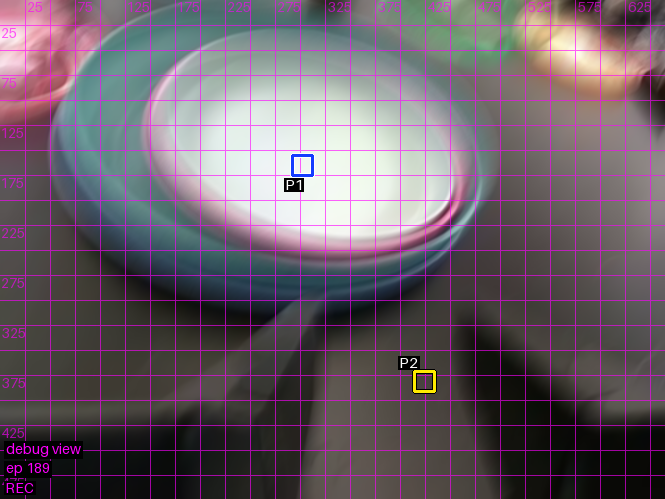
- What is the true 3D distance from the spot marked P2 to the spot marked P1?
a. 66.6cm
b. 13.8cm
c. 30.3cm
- b.
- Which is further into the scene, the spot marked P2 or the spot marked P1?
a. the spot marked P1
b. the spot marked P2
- a.
